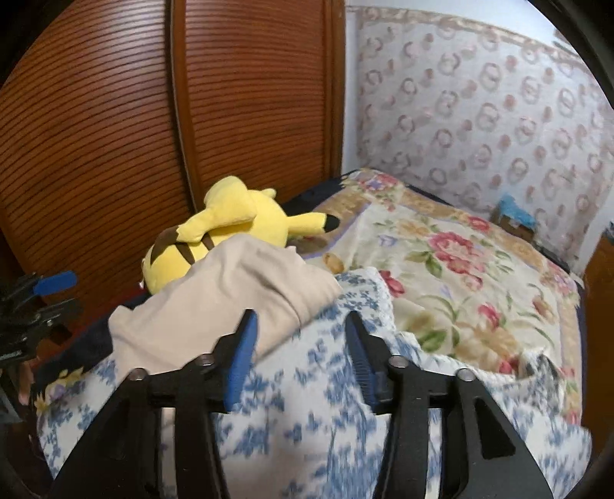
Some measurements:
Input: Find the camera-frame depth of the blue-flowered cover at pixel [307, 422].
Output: 17.3 centimeters
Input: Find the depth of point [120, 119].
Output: 43.3 centimeters
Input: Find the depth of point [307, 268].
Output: 26.5 centimeters
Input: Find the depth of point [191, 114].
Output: 56.1 centimeters
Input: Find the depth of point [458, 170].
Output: 140.8 centimeters
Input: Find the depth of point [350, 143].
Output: 196.2 centimeters
